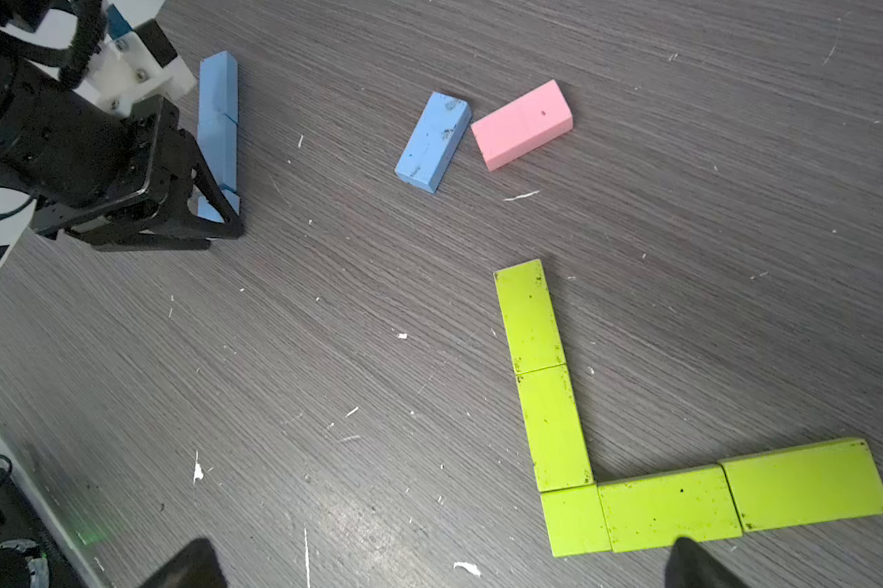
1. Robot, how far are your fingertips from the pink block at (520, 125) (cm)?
25.6 cm.
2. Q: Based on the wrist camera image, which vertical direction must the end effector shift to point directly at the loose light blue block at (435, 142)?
Up.
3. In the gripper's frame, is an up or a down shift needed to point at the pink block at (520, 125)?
Up.
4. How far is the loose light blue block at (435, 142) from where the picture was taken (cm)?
31.3 cm.
